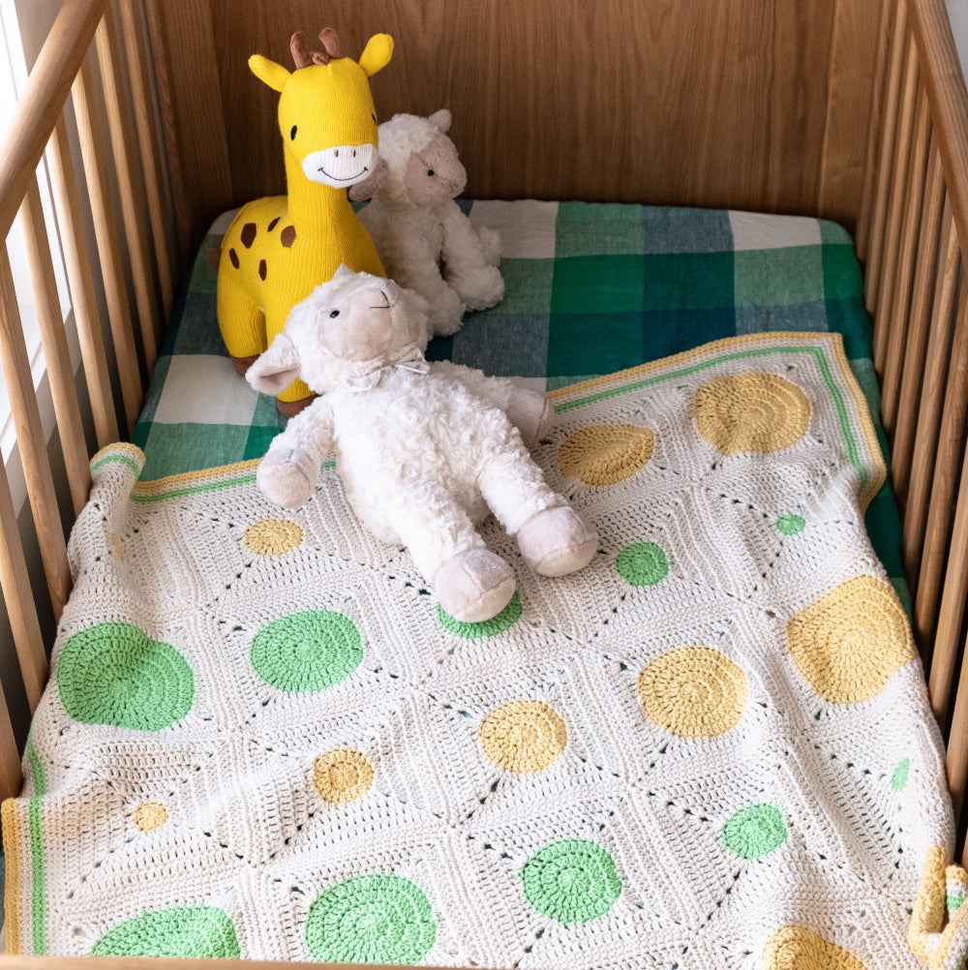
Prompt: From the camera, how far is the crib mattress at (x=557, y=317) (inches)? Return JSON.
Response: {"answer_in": 76.4}

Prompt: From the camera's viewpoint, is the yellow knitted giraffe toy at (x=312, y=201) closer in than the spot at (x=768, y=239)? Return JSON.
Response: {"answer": true}

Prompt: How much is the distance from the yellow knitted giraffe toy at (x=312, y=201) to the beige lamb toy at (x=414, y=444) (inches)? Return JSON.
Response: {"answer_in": 10.4}

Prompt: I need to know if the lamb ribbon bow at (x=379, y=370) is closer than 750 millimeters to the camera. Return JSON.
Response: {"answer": false}

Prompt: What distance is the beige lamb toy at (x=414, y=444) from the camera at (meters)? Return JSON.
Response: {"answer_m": 1.653}

